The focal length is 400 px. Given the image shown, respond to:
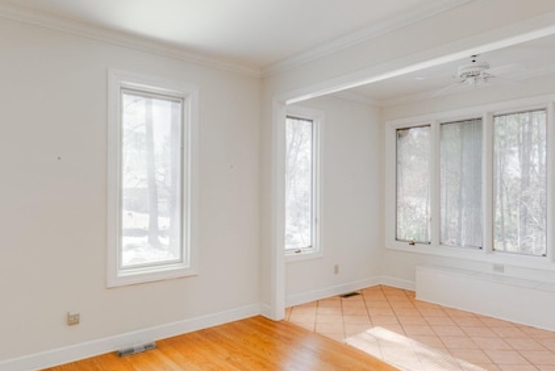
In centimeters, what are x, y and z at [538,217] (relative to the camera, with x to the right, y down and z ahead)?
(292, 36, 426)

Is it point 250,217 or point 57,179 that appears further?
point 250,217

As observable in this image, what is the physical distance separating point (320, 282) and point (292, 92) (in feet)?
8.00

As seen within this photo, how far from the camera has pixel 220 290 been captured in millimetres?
4141

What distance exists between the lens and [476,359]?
3125 mm

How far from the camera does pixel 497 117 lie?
4.66 meters

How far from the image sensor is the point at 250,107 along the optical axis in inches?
175

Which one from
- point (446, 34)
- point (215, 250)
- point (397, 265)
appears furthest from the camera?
point (397, 265)

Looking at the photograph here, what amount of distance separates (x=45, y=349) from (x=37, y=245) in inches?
31.7

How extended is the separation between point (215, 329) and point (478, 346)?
2466 millimetres

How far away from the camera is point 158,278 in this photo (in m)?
3.72

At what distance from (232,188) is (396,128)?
2.78m

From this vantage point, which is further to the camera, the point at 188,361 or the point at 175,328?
the point at 175,328

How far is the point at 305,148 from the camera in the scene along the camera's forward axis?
5.10 meters

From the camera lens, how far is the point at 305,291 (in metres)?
4.94

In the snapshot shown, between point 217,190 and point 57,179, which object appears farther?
point 217,190

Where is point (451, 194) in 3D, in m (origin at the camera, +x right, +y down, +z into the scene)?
(2.29, 0.12, 5.09)

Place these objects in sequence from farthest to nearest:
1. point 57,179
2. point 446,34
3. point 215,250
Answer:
point 215,250 → point 57,179 → point 446,34

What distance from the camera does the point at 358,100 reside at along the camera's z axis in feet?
18.2

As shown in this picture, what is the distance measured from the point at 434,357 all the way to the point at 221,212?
2415 millimetres

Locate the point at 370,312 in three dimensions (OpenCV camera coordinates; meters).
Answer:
(1.06, 1.45, 4.44)

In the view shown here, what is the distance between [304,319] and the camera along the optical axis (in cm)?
426

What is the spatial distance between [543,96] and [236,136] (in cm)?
335
